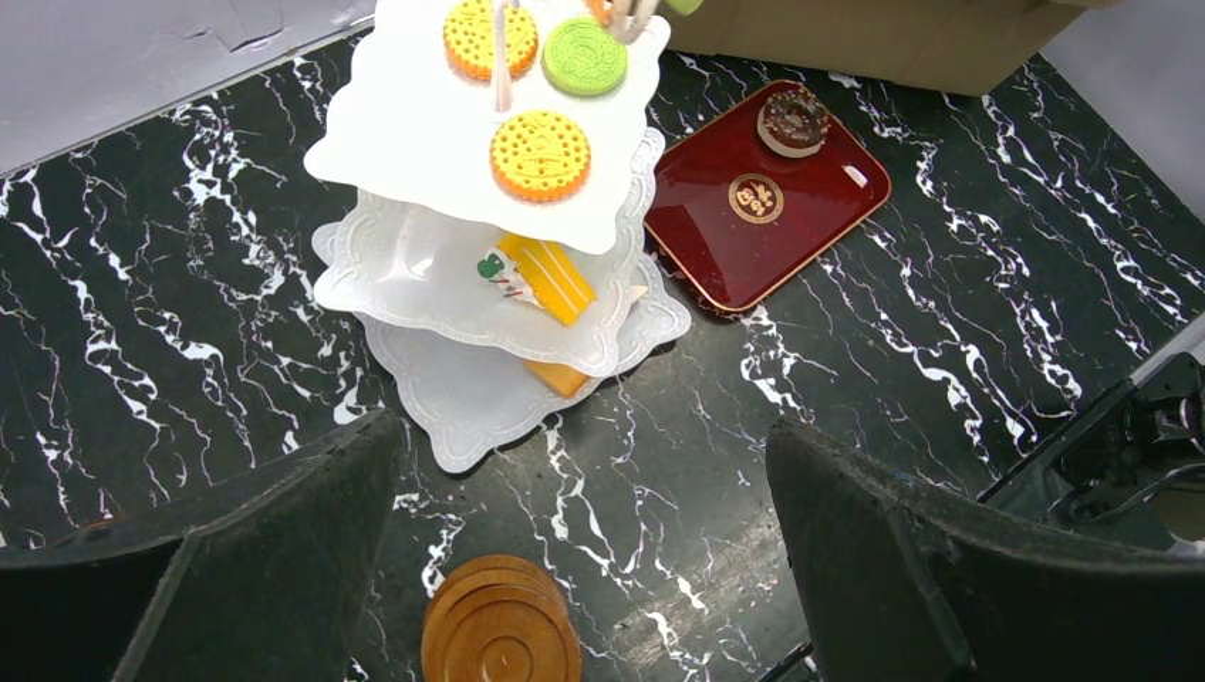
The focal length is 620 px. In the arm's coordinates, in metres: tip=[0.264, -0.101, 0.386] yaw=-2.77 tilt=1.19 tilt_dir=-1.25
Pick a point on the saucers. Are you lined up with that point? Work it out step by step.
Saucers: at (500, 632)
Spot straight below the gripper: (530, 507)
Error right in the picture ≈ -0.020 m
Error up in the picture ≈ -0.090 m
Picture right, in the arm's axes = (cos(yaw), sin(yaw)) = (cos(-2.77), sin(-2.77)) = (-0.932, -0.363)
Picture up, in the arm's axes = (-sin(yaw), cos(yaw)) = (0.363, -0.932)
Move = error right × picture right + error up × picture up = -0.020 × (-0.932, -0.363) + (-0.090) × (0.363, -0.932) = (-0.014, 0.091) m
Target = tip + move = (0.264, -0.101) + (-0.014, 0.091) = (0.250, -0.010) m
Length of the move = √((-0.014)² + 0.091²) = 0.092 m
Lined up (within 0.02 m)? 0.092 ≥ 0.02, so no
